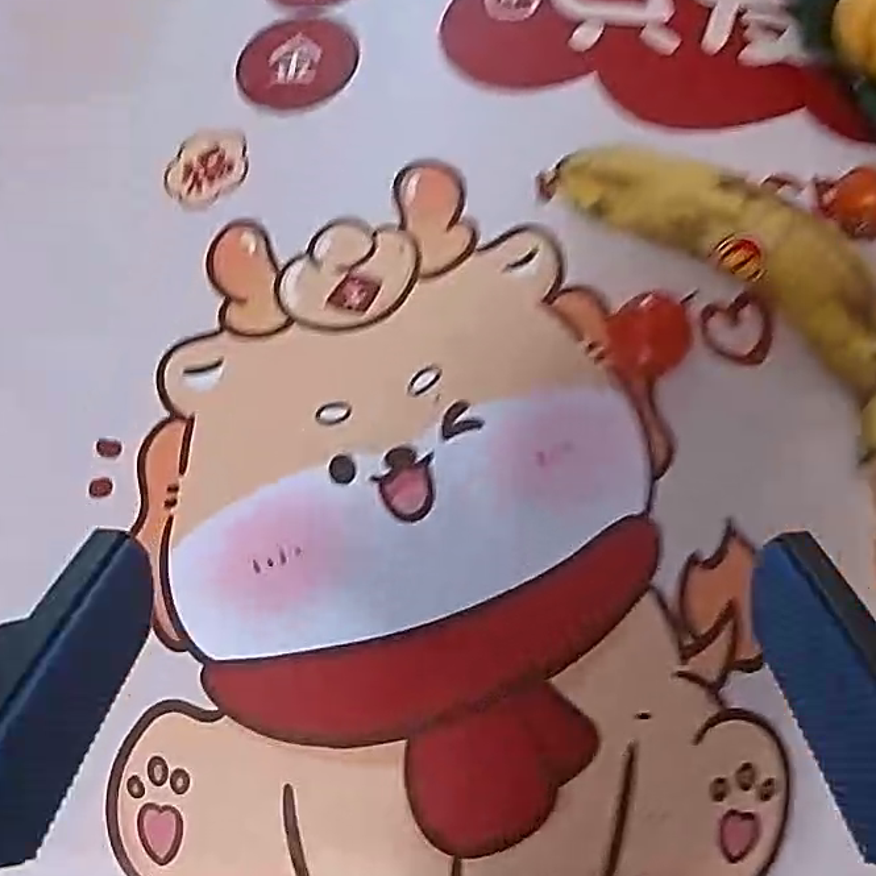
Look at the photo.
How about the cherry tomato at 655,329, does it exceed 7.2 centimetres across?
Nope.
